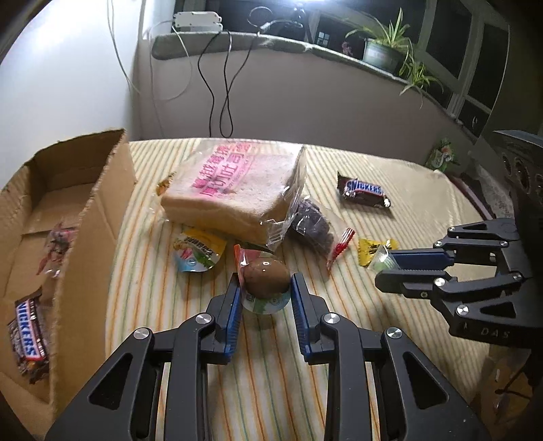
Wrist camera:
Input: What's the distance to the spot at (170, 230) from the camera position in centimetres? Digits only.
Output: 16.4
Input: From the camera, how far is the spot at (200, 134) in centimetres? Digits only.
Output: 57.1
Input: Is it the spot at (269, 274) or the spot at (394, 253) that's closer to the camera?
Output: spot at (269, 274)
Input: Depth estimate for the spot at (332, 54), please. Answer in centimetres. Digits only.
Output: 42.2
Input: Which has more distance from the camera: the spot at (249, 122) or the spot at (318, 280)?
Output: spot at (249, 122)
